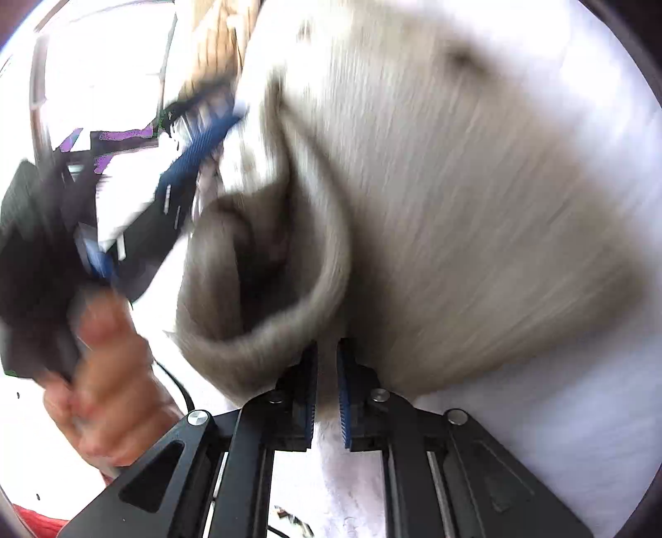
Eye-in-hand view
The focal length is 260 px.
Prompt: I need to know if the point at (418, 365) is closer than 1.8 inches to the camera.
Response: No.

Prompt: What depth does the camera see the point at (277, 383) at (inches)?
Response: 3.5 inches.

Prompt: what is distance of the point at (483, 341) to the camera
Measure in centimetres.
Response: 6.2 centimetres.

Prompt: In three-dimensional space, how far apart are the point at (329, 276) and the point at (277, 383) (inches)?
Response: 1.8 inches.

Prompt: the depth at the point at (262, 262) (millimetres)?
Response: 131 millimetres.

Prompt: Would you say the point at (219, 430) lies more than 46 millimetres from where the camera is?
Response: Yes.

